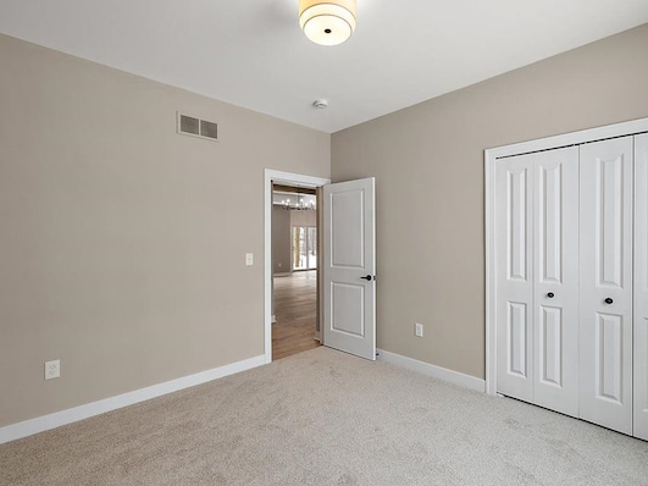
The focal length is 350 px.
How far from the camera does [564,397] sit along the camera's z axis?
2.48 meters

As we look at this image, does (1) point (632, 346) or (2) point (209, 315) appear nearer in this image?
(1) point (632, 346)

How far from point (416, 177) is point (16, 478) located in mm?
3658

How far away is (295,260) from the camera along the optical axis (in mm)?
13774

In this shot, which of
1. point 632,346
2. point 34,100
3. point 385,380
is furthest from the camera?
point 385,380

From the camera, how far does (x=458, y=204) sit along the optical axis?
3.15 meters

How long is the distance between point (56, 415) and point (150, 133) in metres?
2.30

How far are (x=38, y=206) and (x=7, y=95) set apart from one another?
29.8 inches

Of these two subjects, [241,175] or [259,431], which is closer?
[259,431]

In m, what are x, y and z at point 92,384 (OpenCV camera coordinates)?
(-1.79, 1.10, 2.82)

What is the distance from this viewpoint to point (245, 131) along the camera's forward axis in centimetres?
373

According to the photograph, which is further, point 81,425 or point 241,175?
point 241,175

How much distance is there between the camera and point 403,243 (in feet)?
12.0

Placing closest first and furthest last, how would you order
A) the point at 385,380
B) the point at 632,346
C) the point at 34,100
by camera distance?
the point at 632,346
the point at 34,100
the point at 385,380

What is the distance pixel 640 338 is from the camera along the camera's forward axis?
6.99 feet

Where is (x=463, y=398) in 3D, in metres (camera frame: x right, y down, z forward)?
(1.19, 1.32, 2.84)

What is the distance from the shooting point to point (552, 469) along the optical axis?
1.90 meters

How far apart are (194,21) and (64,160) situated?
144cm

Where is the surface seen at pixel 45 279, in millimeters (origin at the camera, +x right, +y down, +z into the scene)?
(-1994, 261, 2652)

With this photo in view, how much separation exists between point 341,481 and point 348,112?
3331 mm

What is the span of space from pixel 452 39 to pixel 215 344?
331 centimetres

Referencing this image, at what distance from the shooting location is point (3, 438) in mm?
2464

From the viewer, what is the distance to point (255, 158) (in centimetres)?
381
